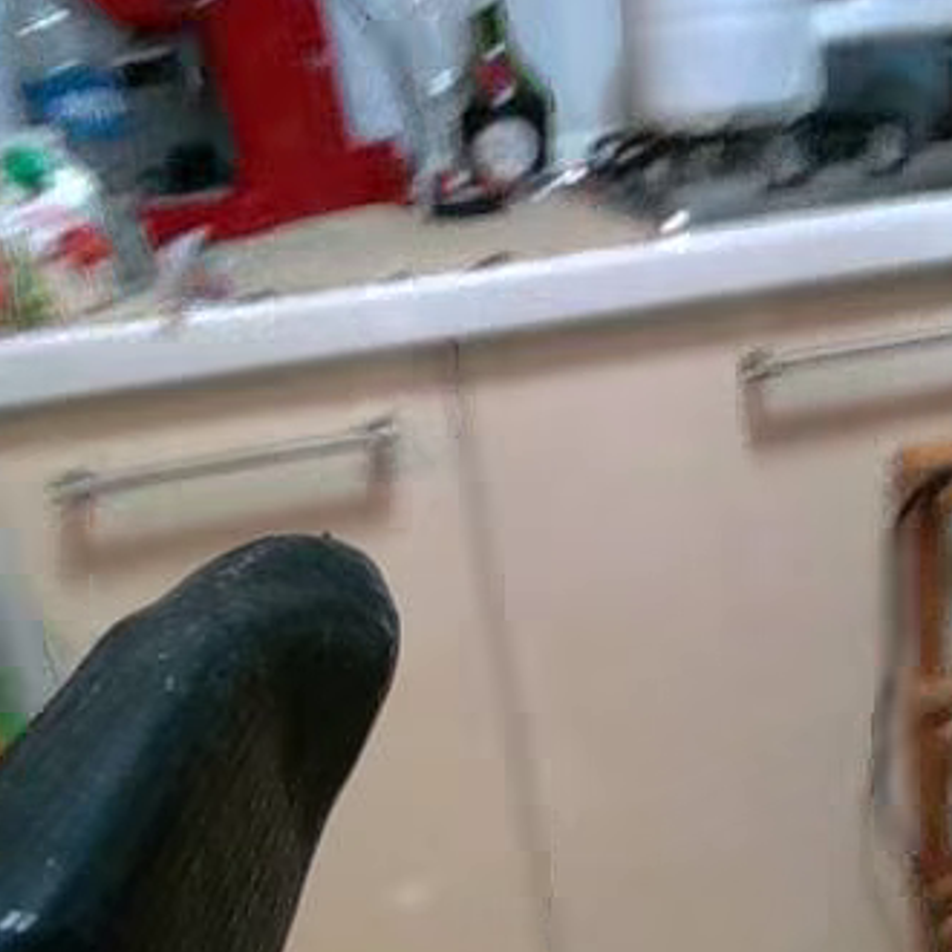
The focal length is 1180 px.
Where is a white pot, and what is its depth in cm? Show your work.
Location: (714, 4)
Opposite edges: (621, 26), (810, 8)
Size in pixels = sqrt((810 - 621)^2 + (26 - 8)^2) = 190 px
Actual size ≈ 15.9 cm
Depth = focal length * actual size / size in pixels = 1180 * 15.9 / 190 = 98.7 cm
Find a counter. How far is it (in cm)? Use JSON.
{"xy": [442, 292], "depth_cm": 69.1}
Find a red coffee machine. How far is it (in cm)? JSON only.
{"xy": [194, 33], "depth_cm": 89.0}
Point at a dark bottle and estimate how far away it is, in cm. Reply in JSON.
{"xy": [483, 82], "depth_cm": 103.0}
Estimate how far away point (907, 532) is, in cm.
80.9
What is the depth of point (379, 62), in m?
1.037
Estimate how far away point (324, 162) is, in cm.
94.2
